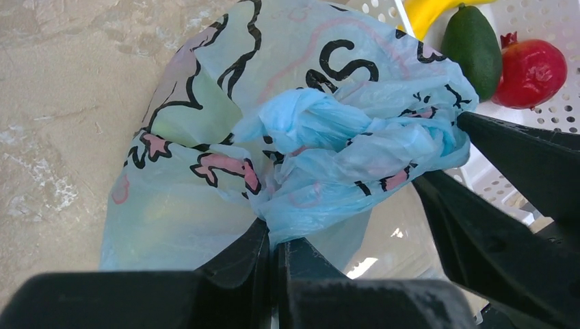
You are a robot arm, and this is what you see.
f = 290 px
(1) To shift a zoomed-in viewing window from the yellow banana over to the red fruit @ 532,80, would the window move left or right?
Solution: right
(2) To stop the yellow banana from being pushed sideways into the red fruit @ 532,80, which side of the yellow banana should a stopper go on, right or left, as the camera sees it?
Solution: right
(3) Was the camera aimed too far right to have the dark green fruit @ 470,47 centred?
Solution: no
